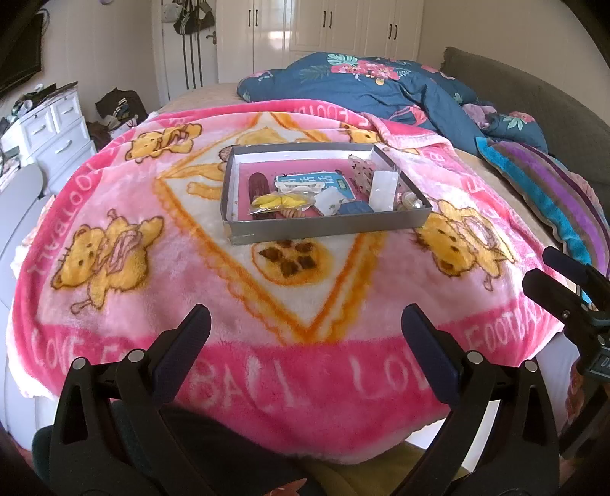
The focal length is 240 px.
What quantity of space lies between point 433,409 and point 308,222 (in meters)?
0.26

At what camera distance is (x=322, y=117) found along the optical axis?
1.937 feet

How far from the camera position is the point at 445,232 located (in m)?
0.34

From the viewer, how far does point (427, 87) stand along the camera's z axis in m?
0.56

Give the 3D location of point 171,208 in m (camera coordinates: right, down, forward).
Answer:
(-0.214, -0.056, 0.333)

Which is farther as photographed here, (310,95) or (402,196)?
(310,95)

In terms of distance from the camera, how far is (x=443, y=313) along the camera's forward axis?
0.23 m

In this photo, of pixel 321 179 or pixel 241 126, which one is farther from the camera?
pixel 241 126

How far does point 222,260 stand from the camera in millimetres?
273

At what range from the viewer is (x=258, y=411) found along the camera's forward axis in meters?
0.16

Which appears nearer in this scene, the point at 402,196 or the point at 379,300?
the point at 379,300

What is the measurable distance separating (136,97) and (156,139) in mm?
1815

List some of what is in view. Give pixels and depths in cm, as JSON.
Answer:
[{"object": "grey tray", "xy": [328, 226], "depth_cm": 30.2}, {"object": "pink bear blanket", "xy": [160, 267], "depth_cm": 24.9}, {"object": "blue duvet", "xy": [384, 82], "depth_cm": 57.5}]

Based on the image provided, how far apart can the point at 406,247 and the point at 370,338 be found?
0.15 metres

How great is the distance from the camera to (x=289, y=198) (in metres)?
0.29

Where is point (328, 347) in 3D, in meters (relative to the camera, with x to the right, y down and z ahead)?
(0.022, 0.099, 0.208)

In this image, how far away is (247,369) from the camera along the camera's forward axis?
0.607 feet

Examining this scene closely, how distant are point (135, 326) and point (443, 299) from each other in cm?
35.2
